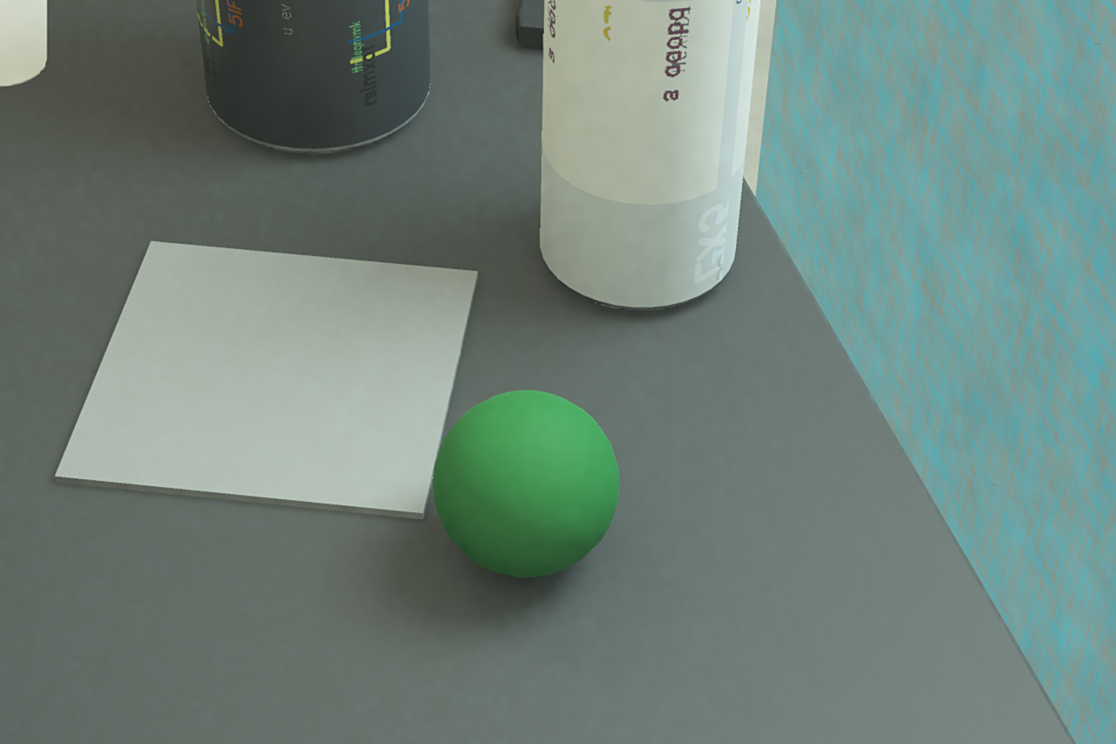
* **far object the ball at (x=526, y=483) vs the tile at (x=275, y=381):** tile
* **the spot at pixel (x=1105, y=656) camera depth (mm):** 1230
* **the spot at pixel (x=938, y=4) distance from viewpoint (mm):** 1286
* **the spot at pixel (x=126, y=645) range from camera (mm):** 474
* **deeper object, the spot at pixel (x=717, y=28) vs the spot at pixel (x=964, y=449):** spot at pixel (x=964, y=449)
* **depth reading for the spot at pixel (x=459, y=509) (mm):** 469
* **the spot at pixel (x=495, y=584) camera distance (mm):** 490
